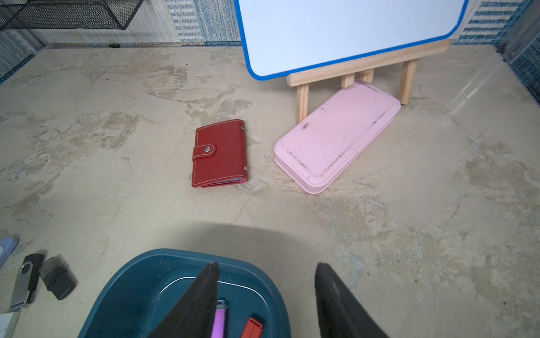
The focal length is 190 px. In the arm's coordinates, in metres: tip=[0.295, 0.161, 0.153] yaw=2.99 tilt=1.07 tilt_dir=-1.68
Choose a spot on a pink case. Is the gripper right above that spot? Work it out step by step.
Pink case: pixel (325, 142)
Spot straight below the gripper: (274, 288)
Error right in the picture ~ 0.072 m
Error up in the picture ~ 0.166 m
Picture right, in the arm's axes = (cos(yaw), sin(yaw)) = (cos(2.99), sin(2.99)) = (-0.989, 0.151)
Picture up, in the arm's axes = (-sin(yaw), cos(yaw)) = (-0.151, -0.989)
Move = error right * picture right + error up * picture up = 0.072 * (-0.989, 0.151) + 0.166 * (-0.151, -0.989) = (-0.096, -0.153) m
Target = tip + move = (0.295, 0.161) + (-0.096, -0.153) = (0.199, 0.008) m
Distance to move = sqrt((-0.096)**2 + (-0.153)**2) = 0.181 m
Lined up (within 0.02 m)? 0.181 >= 0.02, so no
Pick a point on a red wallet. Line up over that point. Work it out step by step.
Red wallet: pixel (220, 163)
Spot straight below the gripper: (274, 288)
Error right in the picture ~ -0.078 m
Error up in the picture ~ 0.149 m
Picture right, in the arm's axes = (cos(yaw), sin(yaw)) = (cos(2.99), sin(2.99)) = (-0.989, 0.151)
Picture up, in the arm's axes = (-sin(yaw), cos(yaw)) = (-0.151, -0.989)
Move = error right * picture right + error up * picture up = -0.078 * (-0.989, 0.151) + 0.149 * (-0.151, -0.989) = (0.055, -0.159) m
Target = tip + move = (0.295, 0.161) + (0.055, -0.159) = (0.350, 0.002) m
Distance to move = sqrt(0.055**2 + (-0.159)**2) = 0.168 m
Lined up to begin with (within 0.02 m)? 0.168 >= 0.02, so no
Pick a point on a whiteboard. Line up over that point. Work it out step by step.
Whiteboard: pixel (297, 35)
Spot straight below the gripper: (274, 288)
Error right in the picture ~ 0.036 m
Error up in the picture ~ 0.250 m
Picture right, in the arm's axes = (cos(yaw), sin(yaw)) = (cos(2.99), sin(2.99)) = (-0.989, 0.151)
Picture up, in the arm's axes = (-sin(yaw), cos(yaw)) = (-0.151, -0.989)
Move = error right * picture right + error up * picture up = 0.036 * (-0.989, 0.151) + 0.250 * (-0.151, -0.989) = (-0.073, -0.242) m
Target = tip + move = (0.295, 0.161) + (-0.073, -0.242) = (0.222, -0.081) m
Distance to move = sqrt((-0.073)**2 + (-0.242)**2) = 0.253 m
Lined up to begin with (within 0.02 m)? 0.253 >= 0.02, so no
